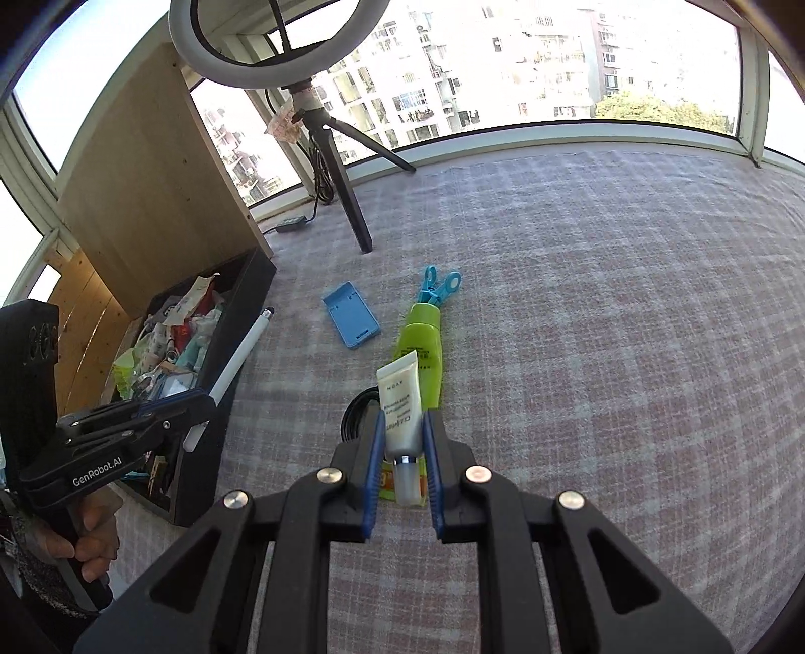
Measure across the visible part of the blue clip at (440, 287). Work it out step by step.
True size ≈ 3.0 cm
Edge pixels: (422, 282), (455, 291)
Apparent size = √((455 - 422)² + (291 - 282)²) = 34 px
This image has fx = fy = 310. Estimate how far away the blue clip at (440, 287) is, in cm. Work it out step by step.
Distance = focal length × true size / apparent size = 310 × 3.0 / 34 = 27.4 cm
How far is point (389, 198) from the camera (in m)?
0.406
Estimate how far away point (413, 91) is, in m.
0.357
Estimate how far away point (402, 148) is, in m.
0.437
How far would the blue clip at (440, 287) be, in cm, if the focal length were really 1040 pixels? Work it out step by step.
Distance = focal length × true size / apparent size = 1040 × 3.0 / 34 = 91.8 cm
